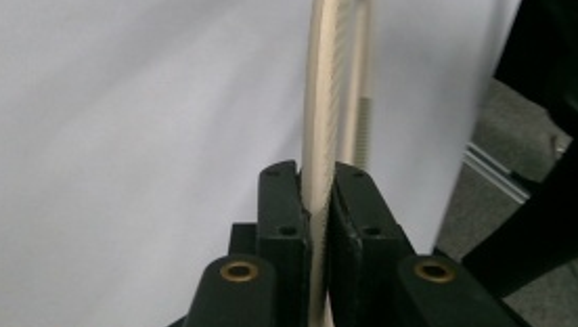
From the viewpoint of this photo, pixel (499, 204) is 131.9 cm away.
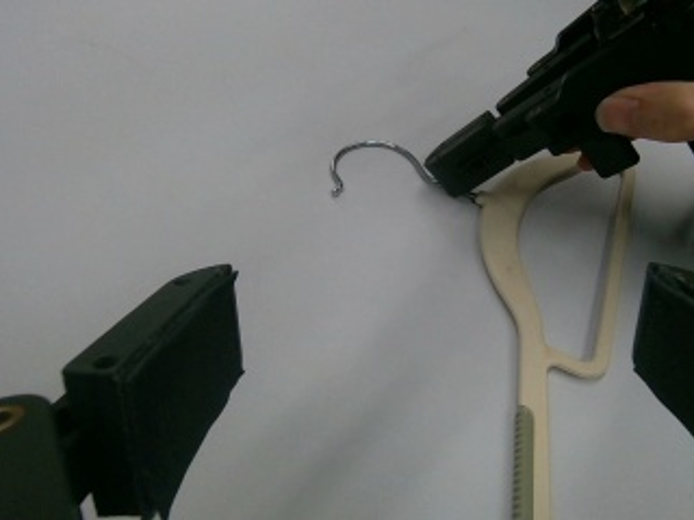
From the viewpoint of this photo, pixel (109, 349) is 7.0 cm away.
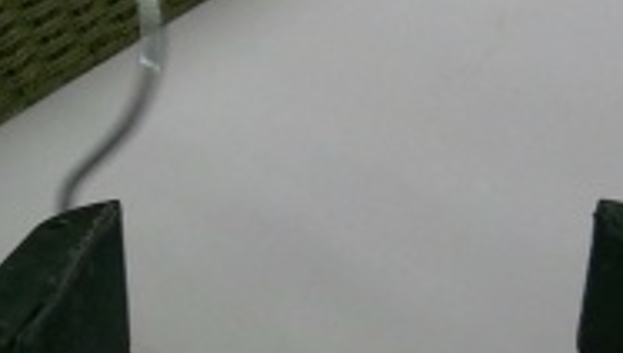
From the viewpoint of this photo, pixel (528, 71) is 36.7 cm away.
